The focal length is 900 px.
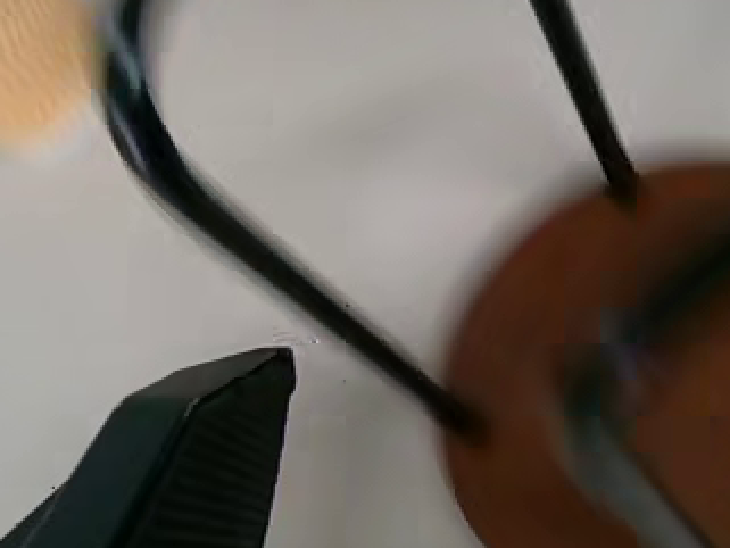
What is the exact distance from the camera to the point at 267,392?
0.097 meters

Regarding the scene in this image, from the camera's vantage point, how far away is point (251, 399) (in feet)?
0.300

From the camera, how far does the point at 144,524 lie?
0.220 ft

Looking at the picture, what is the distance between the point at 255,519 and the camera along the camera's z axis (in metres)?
0.093

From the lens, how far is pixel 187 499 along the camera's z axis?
0.243ft

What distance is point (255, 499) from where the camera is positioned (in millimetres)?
93

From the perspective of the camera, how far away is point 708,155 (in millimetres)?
197
